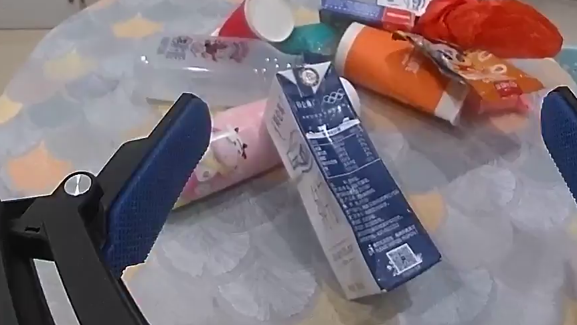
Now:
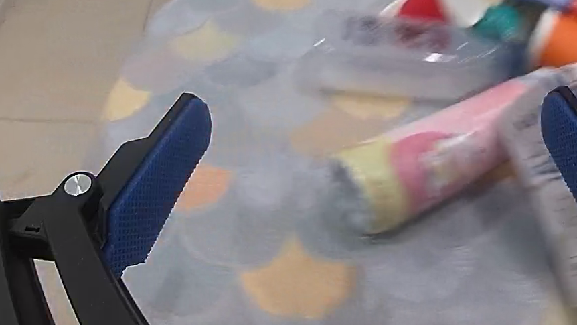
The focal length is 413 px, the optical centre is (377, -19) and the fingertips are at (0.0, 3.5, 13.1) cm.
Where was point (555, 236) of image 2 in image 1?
[318, 225]
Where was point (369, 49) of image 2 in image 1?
[179, 63]
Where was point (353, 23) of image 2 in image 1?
[168, 40]
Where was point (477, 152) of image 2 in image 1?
[240, 147]
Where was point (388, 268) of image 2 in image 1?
[175, 244]
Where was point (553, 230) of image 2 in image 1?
[316, 219]
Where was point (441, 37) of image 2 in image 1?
[240, 50]
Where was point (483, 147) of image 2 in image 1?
[246, 143]
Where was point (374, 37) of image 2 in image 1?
[183, 51]
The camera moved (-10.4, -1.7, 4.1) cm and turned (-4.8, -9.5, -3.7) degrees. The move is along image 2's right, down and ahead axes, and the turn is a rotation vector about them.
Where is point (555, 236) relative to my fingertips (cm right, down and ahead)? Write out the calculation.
Match in image 1: (318, 225)
Lens distortion: too large to triangulate
Depth by eye ~ 17.0 cm
Right of the camera ~ 9.3 cm
Down from the camera ~ 13.3 cm
From the fingertips = (right, down, depth) - fingertips = (9.3, 13.3, 17.0) - (0.0, 3.5, 13.1) = (9.3, 9.8, 3.9) cm
Is that point where the fingertips would close? no
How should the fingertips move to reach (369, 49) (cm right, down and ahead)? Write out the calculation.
Match in image 1: (179, 63)
Lens distortion: too large to triangulate
Depth by eye ~ 28.0 cm
Right of the camera = (x - centre x) * depth / focal length = (369 - 377) * 28.0 / 413 = -0.5 cm
Down from the camera = (y - centre y) * depth / focal length = (49 - (-19)) * 28.0 / 413 = 4.6 cm
From the fingertips = (right, down, depth) - fingertips = (-0.5, 4.6, 28.0) - (0.0, 3.5, 13.1) = (-0.5, 1.1, 14.9) cm
Is that point where the fingertips would close? no
